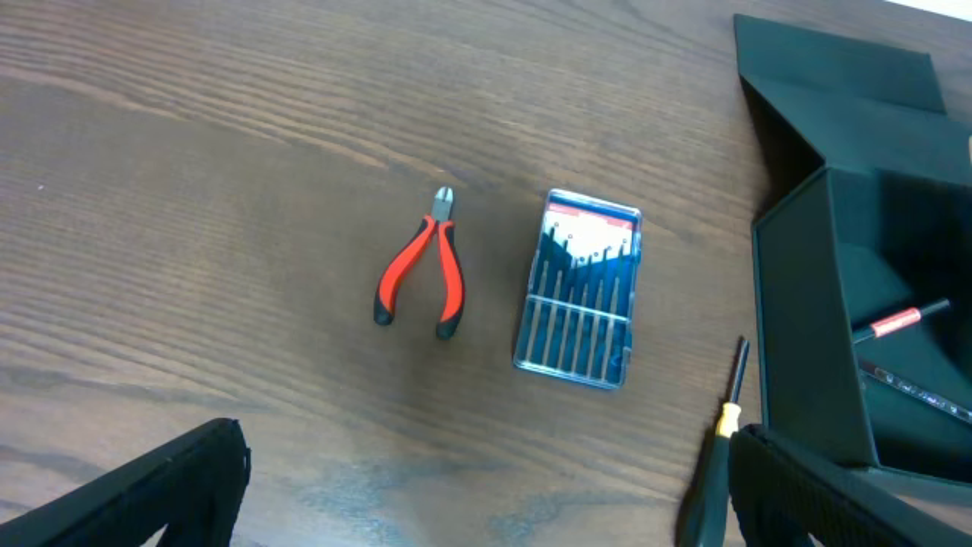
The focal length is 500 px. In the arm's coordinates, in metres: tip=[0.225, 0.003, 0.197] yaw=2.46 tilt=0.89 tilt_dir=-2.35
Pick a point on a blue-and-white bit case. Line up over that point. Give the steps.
Blue-and-white bit case: pixel (577, 289)
Spot straight below the gripper: (442, 480)
Offset right in the picture: about 0.084 m
Offset up in the picture: about 0.119 m
Picture right, in the arm's axes = (cos(yaw), sin(yaw)) = (cos(2.46), sin(2.46)) = (-0.777, 0.630)
Picture up, in the arm's axes = (-sin(yaw), cos(yaw)) = (-0.630, -0.777)
Move = offset right * picture right + offset up * picture up = 0.084 * (-0.777, 0.630) + 0.119 * (-0.630, -0.777) = (-0.140, -0.040) m
Goal = tip + move = (0.225, 0.003) + (-0.140, -0.040) = (0.085, -0.037) m
Length of the move = sqrt((-0.140)^2 + (-0.040)^2) = 0.146 m
Lined up before the move (within 0.02 m)? 0.146 >= 0.02, so no
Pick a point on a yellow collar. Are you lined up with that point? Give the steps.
Yellow collar: pixel (731, 412)
Spot straight below the gripper: (442, 480)
Offset right in the picture: about 0.179 m
Offset up in the picture: about 0.042 m
Picture right, in the arm's axes = (cos(yaw), sin(yaw)) = (cos(2.46), sin(2.46)) = (-0.777, 0.630)
Picture up, in the arm's axes = (-sin(yaw), cos(yaw)) = (-0.630, -0.777)
Move = offset right * picture right + offset up * picture up = 0.179 * (-0.777, 0.630) + 0.042 * (-0.630, -0.777) = (-0.166, 0.080) m
Goal = tip + move = (0.225, 0.003) + (-0.166, 0.080) = (0.059, 0.083) m
Length of the move = sqrt((-0.166)^2 + 0.080^2) = 0.184 m
Lined up (within 0.02 m)? 0.184 >= 0.02, so no
